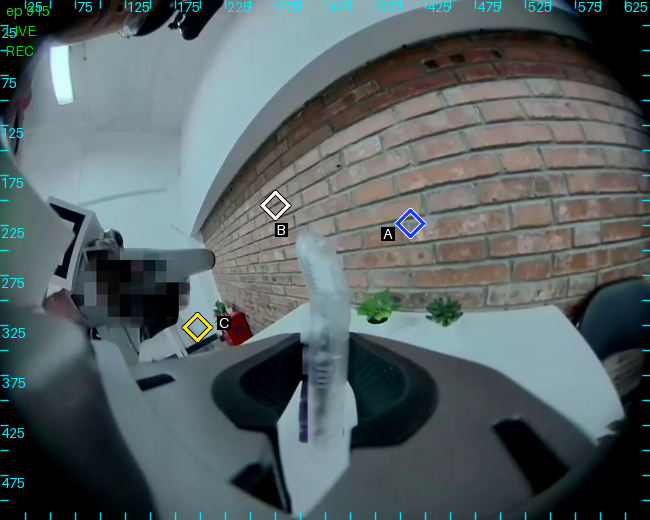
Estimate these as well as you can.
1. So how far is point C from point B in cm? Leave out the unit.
203.6
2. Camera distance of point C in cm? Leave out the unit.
153.1
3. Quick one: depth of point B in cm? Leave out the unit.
59.8
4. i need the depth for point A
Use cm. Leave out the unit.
32.6
